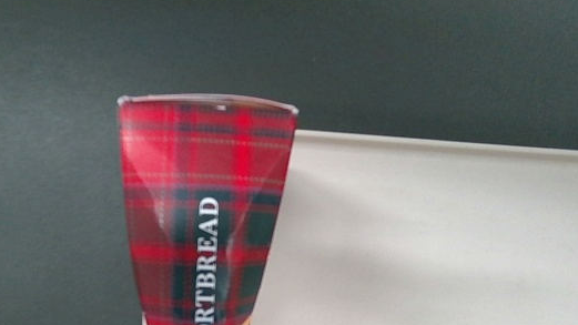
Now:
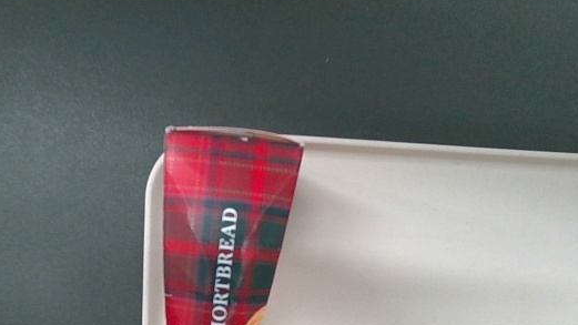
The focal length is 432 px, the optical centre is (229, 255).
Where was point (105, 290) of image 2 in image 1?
[111, 267]
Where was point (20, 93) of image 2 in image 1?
[34, 87]
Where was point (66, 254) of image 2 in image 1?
[75, 234]
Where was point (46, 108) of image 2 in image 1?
[57, 100]
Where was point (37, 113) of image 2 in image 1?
[49, 105]
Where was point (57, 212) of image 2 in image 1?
[67, 196]
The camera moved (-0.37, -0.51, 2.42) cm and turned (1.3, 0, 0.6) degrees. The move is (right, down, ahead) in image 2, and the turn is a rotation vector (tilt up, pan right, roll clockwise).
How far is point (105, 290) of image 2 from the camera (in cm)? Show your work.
Match in image 1: (111, 267)
Lens distortion: small
With the camera's turn undone = (111, 267) rotated by (-1.3, 0, -0.6) degrees = (111, 278)
Parallax in y = 278 − 290 = -12 px
Pixels from centre = 278 − 255 = 23 px
Depth = (focal length × move down − pixels from centre × move ahead) ÷ parallax = (432 × (-0.51) − 23 × 2.42) ÷ (-12) = (-220.32 − 55.66) ÷ (-12) = -275.98 ÷ (-12) = 23.0 cm
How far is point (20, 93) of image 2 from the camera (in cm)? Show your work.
Match in image 1: (34, 87)
Lens distortion: small
With the camera's turn undone = (34, 87) rotated by (-1.3, 0, -0.6) degrees = (34, 100)
Parallax in x = 34 − 20 = 14 px
Pixels from centre = 34 − 229 = -195 px
Depth = (focal length × move right − pixels from centre × move ahead) ÷ parallax = (432 × (-0.37) − (-195) × 2.42) ÷ 14 = (-159.84 − (-471.9)) ÷ 14 = 312.06 ÷ 14 = 22.3 cm
